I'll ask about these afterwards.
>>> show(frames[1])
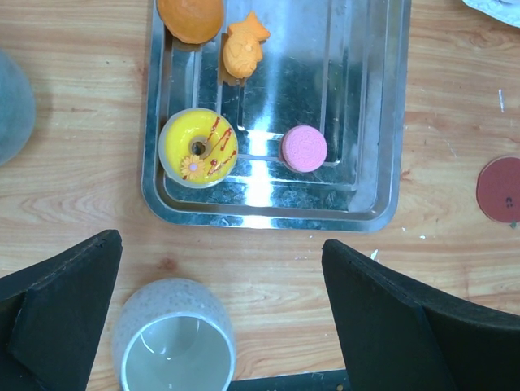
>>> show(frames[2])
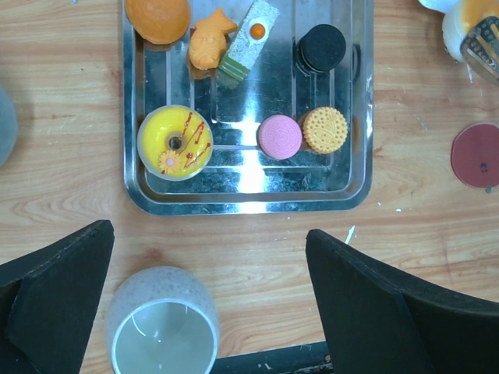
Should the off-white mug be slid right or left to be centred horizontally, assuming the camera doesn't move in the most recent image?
right
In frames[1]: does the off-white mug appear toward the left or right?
left
